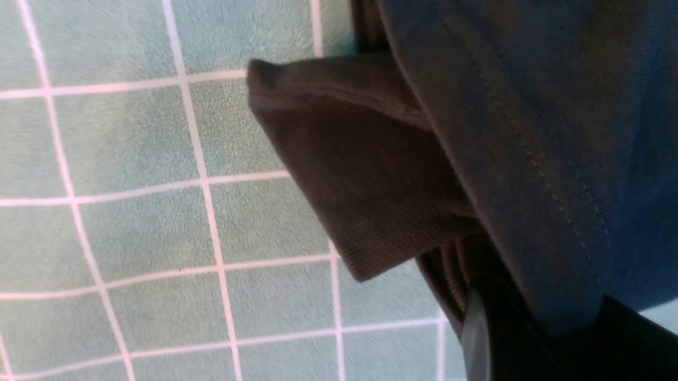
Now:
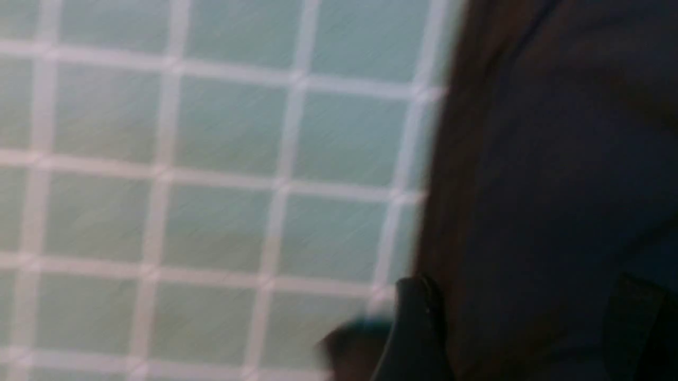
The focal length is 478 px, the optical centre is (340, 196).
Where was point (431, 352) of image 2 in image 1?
on the gripper
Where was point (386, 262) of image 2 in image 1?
hidden
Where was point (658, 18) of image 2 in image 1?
out of view
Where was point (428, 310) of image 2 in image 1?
on the gripper
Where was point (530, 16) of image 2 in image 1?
out of view
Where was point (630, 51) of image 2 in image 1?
out of view
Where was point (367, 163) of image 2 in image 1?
hidden
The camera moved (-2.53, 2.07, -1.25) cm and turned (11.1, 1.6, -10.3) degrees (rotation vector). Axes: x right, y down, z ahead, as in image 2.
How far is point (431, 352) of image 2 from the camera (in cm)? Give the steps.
In image 1: it moves with the camera, so can't triangulate
Depth by eye ≈ 8.2 cm
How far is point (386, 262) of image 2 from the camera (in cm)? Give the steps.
In image 1: hidden, so can't triangulate
Depth by eye ≈ 19.9 cm
